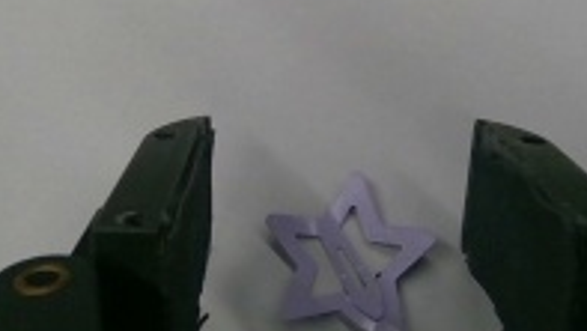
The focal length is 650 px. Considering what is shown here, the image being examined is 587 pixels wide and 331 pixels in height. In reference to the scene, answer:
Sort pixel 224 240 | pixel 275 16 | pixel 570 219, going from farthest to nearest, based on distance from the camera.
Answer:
pixel 275 16, pixel 224 240, pixel 570 219

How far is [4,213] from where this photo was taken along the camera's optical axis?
125 millimetres

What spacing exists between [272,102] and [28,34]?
0.195ft

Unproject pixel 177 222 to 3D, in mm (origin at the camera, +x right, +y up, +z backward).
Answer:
(-13, -6, -75)

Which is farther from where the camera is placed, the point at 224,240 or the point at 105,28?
the point at 105,28

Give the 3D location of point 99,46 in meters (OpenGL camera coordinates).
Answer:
(-0.043, 0.026, -0.140)

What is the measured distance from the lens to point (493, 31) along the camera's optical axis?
0.133 metres

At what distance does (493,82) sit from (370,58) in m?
0.025

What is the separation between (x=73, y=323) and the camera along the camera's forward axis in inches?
2.37

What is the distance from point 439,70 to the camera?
13.0cm

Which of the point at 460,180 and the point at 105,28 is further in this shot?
the point at 105,28

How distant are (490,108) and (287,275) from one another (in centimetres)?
5.0

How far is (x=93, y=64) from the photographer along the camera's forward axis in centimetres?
13.8

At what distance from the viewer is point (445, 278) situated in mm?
113

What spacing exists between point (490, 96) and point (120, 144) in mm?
73

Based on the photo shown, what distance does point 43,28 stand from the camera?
0.143 metres

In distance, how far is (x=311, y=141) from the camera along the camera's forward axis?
0.413ft
